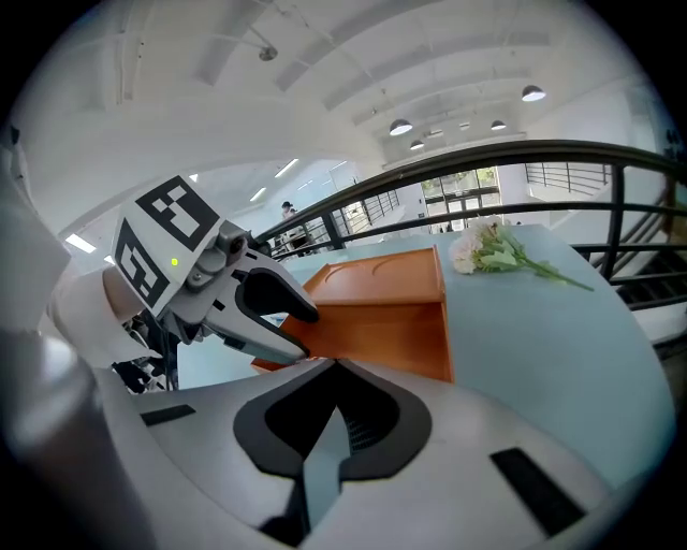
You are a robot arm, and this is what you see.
Please compute the straight-line distance between the box at pixel (376, 321) and the spot at (286, 206). Answer in millimetres. Reply in plain English.
distance from the box at pixel (376, 321) to the spot at (286, 206) is roughly 3900mm

Distance from the spot at (469, 280) to the spot at (446, 259)? Answer in millimetres. Reply in plain English.
From the spot at (446, 259) to the spot at (469, 280) it is 105mm.

Check which of the box at pixel (376, 321) and the spot at (286, 206) is farther from the camera. Reply in plain English.
Looking at the box at pixel (376, 321) and the spot at (286, 206), the one further back is the spot at (286, 206).

Which is closer to where the photo was taken from, the spot at (446, 259) or the spot at (469, 280)? Reply in plain English.
Of the spot at (446, 259) and the spot at (469, 280), the one in front from the camera's view is the spot at (469, 280).

For the spot at (274, 232) and the spot at (361, 333), whose distance to the camera is larger? Reply in plain English.
From the camera's viewpoint, the farther of the spot at (274, 232) and the spot at (361, 333) is the spot at (274, 232).

does the spot at (436, 305) sit further than 140mm away from the lens
Write 1 for yes and 0 for no.
1

